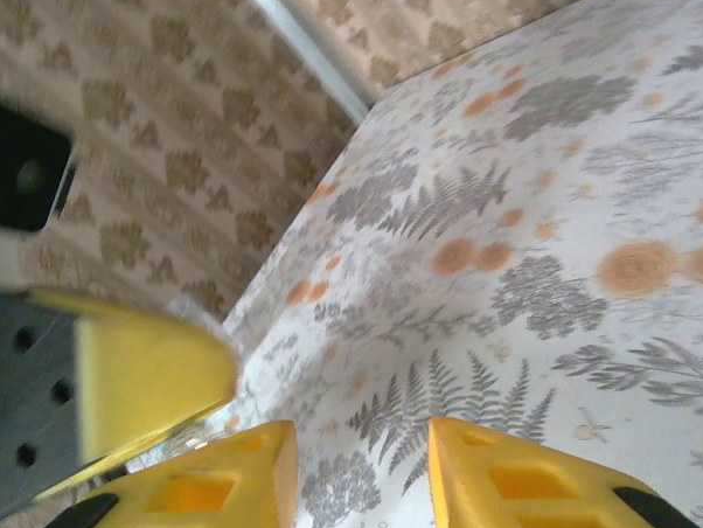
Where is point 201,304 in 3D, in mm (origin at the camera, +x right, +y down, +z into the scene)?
(-228, 61, 696)

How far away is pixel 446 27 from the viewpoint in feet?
2.178

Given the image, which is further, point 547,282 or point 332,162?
point 332,162

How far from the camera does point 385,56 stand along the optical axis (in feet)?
2.512

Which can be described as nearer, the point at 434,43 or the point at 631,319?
the point at 631,319

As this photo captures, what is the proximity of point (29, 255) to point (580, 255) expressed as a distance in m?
0.619

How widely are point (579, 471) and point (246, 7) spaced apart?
838 millimetres

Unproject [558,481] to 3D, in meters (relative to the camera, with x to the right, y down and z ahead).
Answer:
(0.032, 0.034, 0.070)

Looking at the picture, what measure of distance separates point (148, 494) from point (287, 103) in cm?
79.2

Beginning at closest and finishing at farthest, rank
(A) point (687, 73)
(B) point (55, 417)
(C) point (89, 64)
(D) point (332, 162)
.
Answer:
(B) point (55, 417) < (A) point (687, 73) < (C) point (89, 64) < (D) point (332, 162)

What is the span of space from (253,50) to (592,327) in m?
0.694

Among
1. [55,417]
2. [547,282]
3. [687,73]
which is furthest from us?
[687,73]

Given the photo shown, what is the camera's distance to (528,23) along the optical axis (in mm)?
592

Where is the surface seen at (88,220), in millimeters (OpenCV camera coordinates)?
(-352, -59, 610)

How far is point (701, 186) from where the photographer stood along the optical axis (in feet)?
0.892

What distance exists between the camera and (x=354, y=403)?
35.7cm

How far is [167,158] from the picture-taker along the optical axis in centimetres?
67.3

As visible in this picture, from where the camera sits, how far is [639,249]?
27.3cm

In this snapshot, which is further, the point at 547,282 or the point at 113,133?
the point at 113,133

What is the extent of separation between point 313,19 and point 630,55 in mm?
535

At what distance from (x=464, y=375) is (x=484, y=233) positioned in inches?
5.20

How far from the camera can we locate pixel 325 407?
377mm

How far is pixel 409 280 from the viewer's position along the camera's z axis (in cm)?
40.9
